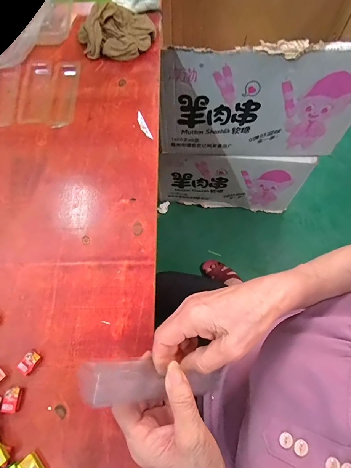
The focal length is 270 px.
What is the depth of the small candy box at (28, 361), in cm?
31.0
